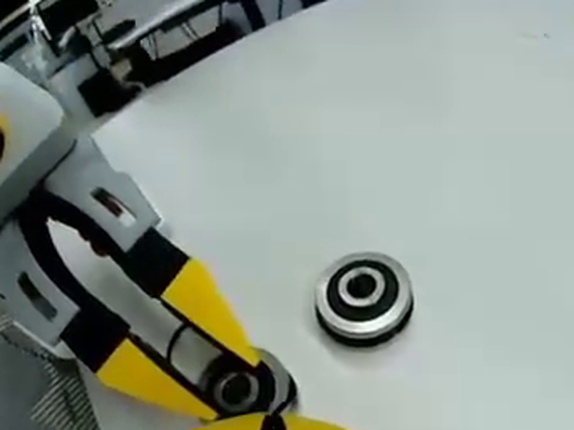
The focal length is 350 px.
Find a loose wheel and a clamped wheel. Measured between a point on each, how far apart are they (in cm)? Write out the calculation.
Loose wheel: pixel (365, 295), depth: about 14.5 cm
Clamped wheel: pixel (238, 387), depth: about 13.5 cm
Offset across the image: about 6.5 cm
Depth offset = 14.5 - 13.5 = 1.0 cm
Distance = sqrt(offset across the image^2 + depth offset^2) = sqrt(6.5^2 + 1.0^2) = 6.6 cm
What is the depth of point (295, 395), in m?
0.139
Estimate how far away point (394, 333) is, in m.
0.142
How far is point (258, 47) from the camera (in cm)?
49.4
